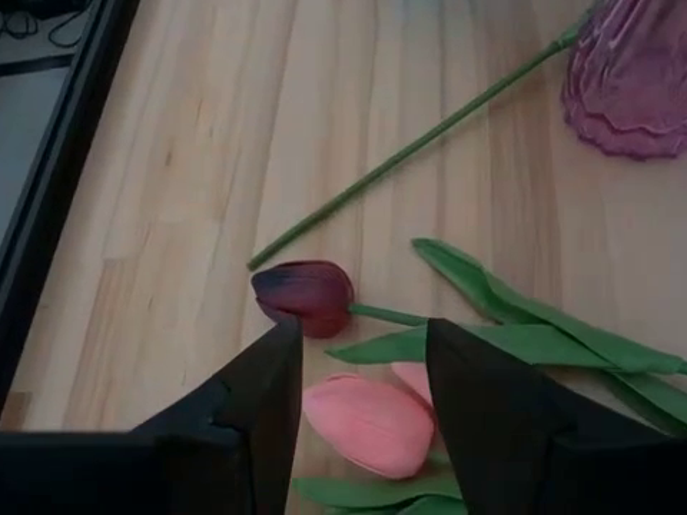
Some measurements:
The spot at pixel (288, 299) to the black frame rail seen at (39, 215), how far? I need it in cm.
~17.3 centimetres.
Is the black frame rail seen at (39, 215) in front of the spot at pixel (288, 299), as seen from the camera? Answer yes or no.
No.
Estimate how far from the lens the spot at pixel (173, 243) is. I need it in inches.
~9.9 inches.
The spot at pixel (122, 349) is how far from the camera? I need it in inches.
~9.3 inches.
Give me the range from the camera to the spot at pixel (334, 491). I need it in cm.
~18.1 centimetres.
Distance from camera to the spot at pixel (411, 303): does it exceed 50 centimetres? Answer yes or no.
No.
